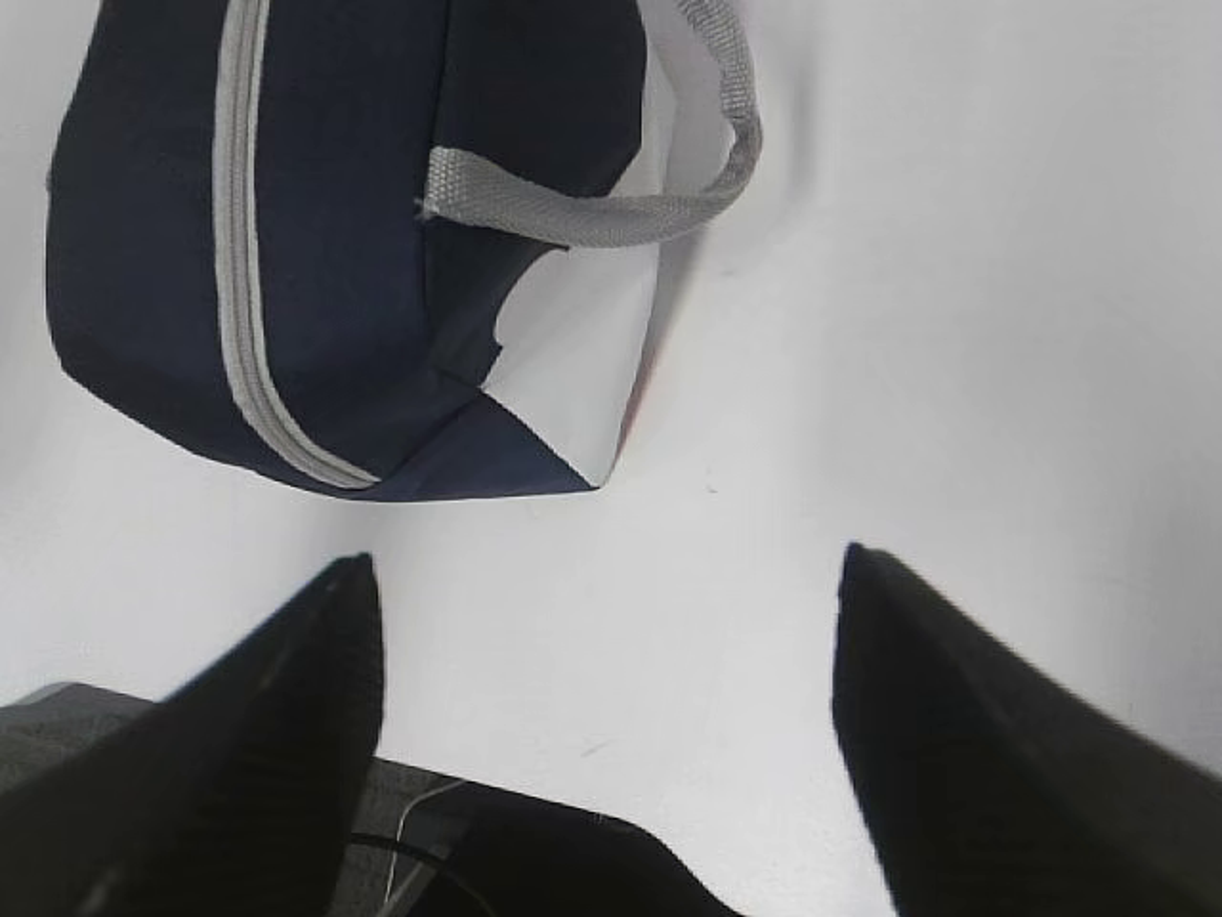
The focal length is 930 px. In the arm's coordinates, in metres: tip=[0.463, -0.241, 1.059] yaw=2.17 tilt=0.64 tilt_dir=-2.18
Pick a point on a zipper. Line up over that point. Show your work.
Zipper: pixel (239, 81)
Going straight down, the gripper lands at: (766, 594)
Error right in the picture ≈ -0.125 m
Error up in the picture ≈ 0.142 m
Picture right, in the arm's axes = (cos(yaw), sin(yaw)) = (cos(2.17), sin(2.17)) = (-0.564, 0.826)
Picture up, in the arm's axes = (-sin(yaw), cos(yaw)) = (-0.826, -0.564)
Move = error right × picture right + error up × picture up = -0.125 × (-0.564, 0.826) + 0.142 × (-0.826, -0.564) = (-0.047, -0.183) m
Target = tip + move = (0.463, -0.241) + (-0.047, -0.183) = (0.416, -0.424) m
Distance to move = √((-0.047)² + (-0.183)²) = 0.189 m
Lined up before the move (within 0.02 m)? 0.189 ≥ 0.02, so no
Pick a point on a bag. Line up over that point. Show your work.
Bag: pixel (316, 195)
Going straight down, the gripper lands at: (766, 594)
Error right in the picture ≈ -0.104 m
Error up in the picture ≈ 0.110 m
Picture right, in the arm's axes = (cos(yaw), sin(yaw)) = (cos(2.17), sin(2.17)) = (-0.564, 0.826)
Picture up, in the arm's axes = (-sin(yaw), cos(yaw)) = (-0.826, -0.564)
Move = error right × picture right + error up × picture up = -0.104 × (-0.564, 0.826) + 0.110 × (-0.826, -0.564) = (-0.032, -0.148) m
Target = tip + move = (0.463, -0.241) + (-0.032, -0.148) = (0.431, -0.389) m
Distance to move = √((-0.032)² + (-0.148)²) = 0.151 m
Lined up before the move (within 0.02 m)? 0.151 ≥ 0.02, so no
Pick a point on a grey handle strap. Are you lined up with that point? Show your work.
Grey handle strap: pixel (472, 191)
Going straight down, the gripper lands at: (766, 594)
Error right in the picture ≈ -0.063 m
Error up in the picture ≈ 0.111 m
Picture right, in the arm's axes = (cos(yaw), sin(yaw)) = (cos(2.17), sin(2.17)) = (-0.564, 0.826)
Picture up, in the arm's axes = (-sin(yaw), cos(yaw)) = (-0.826, -0.564)
Move = error right × picture right + error up × picture up = -0.063 × (-0.564, 0.826) + 0.111 × (-0.826, -0.564) = (-0.056, -0.115) m
Target = tip + move = (0.463, -0.241) + (-0.056, -0.115) = (0.407, -0.356) m
Distance to move = √((-0.056)² + (-0.115)²) = 0.128 m
Lined up (within 0.02 m)? 0.128 ≥ 0.02, so no
